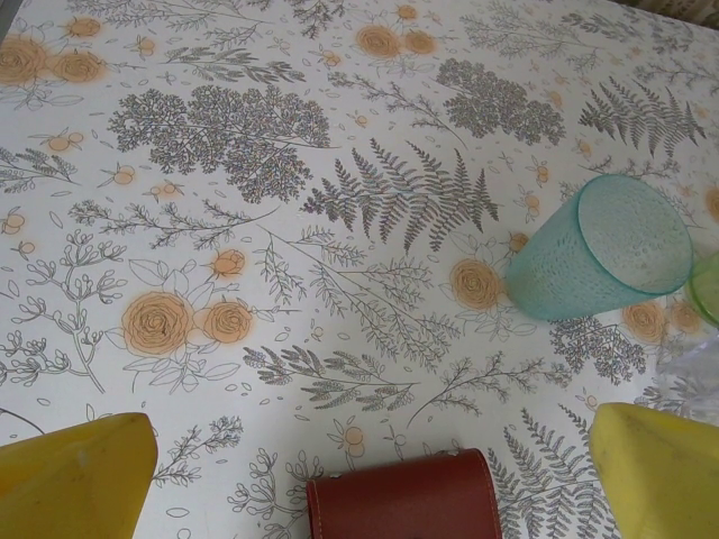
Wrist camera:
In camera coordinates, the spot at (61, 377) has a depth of 24.1 cm.
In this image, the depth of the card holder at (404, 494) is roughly 23.6 cm.
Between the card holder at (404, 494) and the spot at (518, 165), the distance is 27.9 cm.
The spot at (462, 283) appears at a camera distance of 32.2 cm.
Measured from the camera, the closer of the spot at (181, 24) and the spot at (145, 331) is the spot at (145, 331).
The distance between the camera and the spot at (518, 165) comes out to 37.9 cm.
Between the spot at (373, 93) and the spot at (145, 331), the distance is 25.8 cm.
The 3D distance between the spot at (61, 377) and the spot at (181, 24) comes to 28.3 cm.
